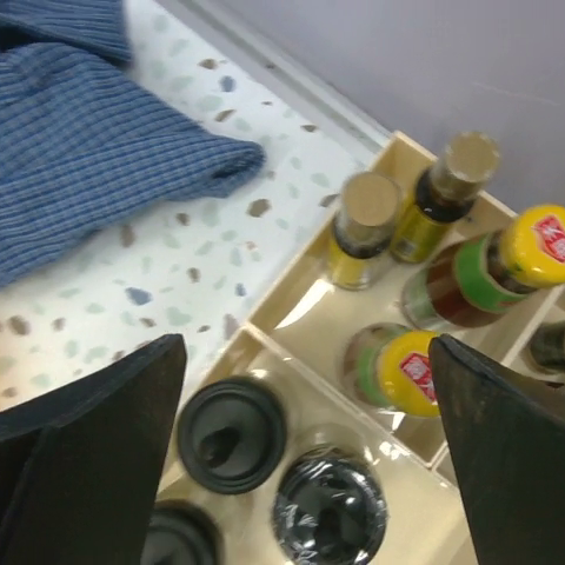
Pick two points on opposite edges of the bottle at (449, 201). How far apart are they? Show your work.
Real size ≈ 3.4 cm
Endpoints: (418, 182), (468, 214)
Apparent size = √((468 - 418)² + (214 - 182)²) = 59 px
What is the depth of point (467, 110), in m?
0.339
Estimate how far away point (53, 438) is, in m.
0.073
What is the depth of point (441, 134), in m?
0.385
